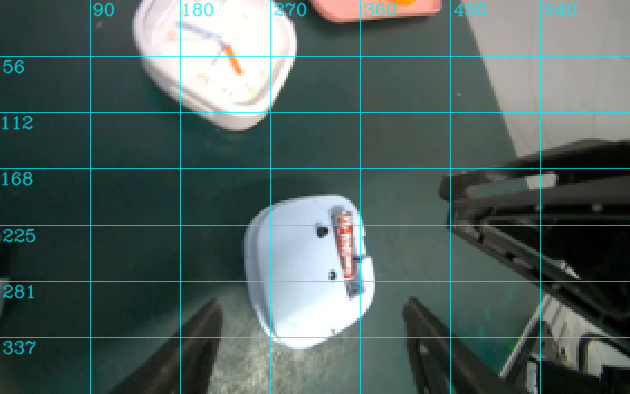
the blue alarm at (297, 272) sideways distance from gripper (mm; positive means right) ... -10
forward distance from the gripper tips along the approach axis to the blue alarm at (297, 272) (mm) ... 39
